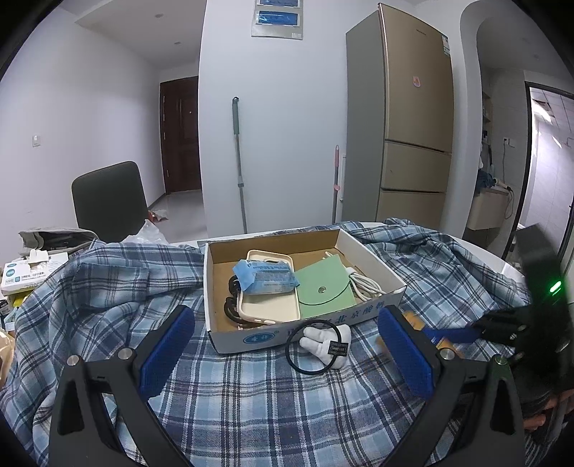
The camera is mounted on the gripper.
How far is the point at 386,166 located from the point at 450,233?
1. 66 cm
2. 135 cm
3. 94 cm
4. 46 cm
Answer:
3. 94 cm
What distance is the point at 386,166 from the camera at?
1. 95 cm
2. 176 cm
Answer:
1. 95 cm
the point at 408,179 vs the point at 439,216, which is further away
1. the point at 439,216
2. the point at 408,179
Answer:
1. the point at 439,216
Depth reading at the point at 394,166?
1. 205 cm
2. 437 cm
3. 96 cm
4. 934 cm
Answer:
3. 96 cm
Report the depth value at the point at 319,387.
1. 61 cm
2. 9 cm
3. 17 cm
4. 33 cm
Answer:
3. 17 cm
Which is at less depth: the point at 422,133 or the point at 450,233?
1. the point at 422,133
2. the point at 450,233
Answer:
1. the point at 422,133
